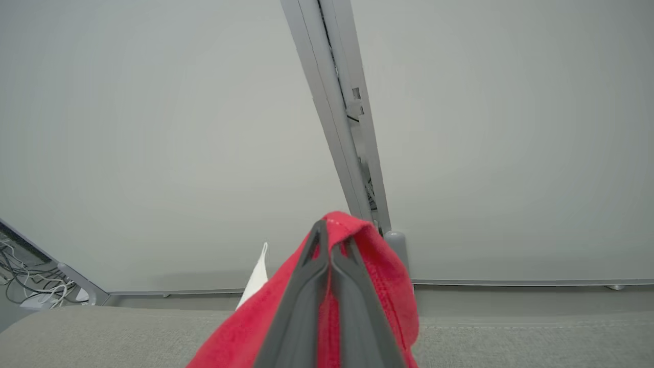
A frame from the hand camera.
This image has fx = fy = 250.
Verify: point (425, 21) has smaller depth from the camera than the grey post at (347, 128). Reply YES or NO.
YES
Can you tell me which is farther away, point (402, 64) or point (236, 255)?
Point (236, 255)
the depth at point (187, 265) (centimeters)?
Approximately 61.5 cm
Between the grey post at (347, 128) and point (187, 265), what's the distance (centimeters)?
Approximately 53.3 cm
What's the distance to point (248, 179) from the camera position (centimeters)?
Approximately 41.8 cm
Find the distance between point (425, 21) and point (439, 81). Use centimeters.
Approximately 6.5 cm
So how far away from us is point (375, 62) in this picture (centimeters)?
Approximately 28.9 cm
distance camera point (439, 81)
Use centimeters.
Approximately 28.7 cm
